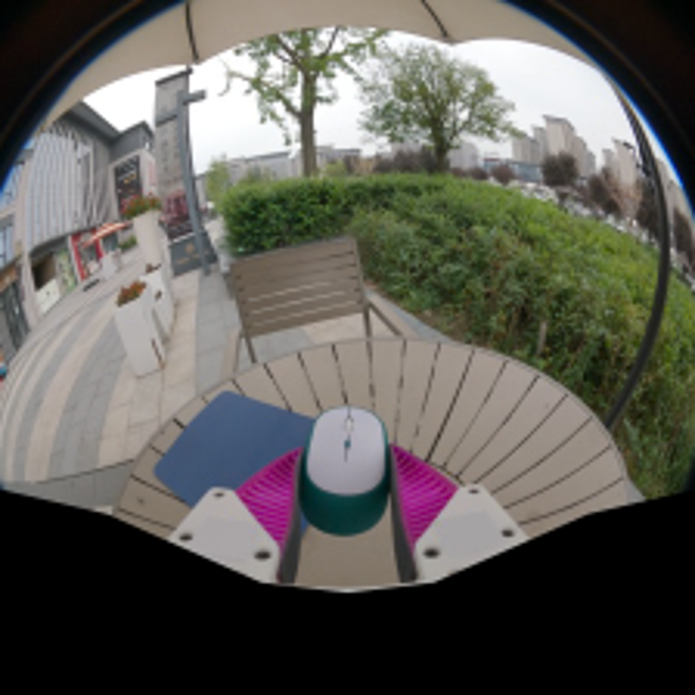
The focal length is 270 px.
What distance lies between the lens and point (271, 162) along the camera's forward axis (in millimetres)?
4052

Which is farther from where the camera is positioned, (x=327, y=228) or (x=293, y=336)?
(x=327, y=228)

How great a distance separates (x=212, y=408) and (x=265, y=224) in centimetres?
292.7

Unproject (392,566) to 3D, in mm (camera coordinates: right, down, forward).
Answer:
(46, 227, 206)

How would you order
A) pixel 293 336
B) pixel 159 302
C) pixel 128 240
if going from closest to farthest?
1. pixel 293 336
2. pixel 159 302
3. pixel 128 240

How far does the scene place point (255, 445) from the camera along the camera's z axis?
0.352 metres

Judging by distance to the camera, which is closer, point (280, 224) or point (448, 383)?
point (448, 383)

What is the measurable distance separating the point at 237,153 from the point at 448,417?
5503 millimetres

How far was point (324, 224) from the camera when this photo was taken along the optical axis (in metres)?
3.112

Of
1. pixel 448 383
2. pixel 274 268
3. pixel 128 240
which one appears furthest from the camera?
pixel 128 240

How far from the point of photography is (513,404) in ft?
1.199

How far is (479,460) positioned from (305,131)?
5220mm

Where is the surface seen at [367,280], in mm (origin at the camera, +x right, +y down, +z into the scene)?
(202, -668, 2709)

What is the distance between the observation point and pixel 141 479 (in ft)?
0.941

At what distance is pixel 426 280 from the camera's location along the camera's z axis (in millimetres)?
2153

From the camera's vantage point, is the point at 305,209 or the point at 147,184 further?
the point at 147,184

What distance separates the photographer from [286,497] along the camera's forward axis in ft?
0.319

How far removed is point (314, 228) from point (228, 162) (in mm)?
2810

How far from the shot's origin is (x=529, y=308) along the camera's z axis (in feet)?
4.495

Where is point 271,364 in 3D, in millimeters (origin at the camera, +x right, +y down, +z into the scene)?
(-149, 35, 516)

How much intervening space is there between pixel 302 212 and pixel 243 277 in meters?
2.444

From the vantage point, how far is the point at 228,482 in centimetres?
30.0

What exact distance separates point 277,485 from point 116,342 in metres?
3.426
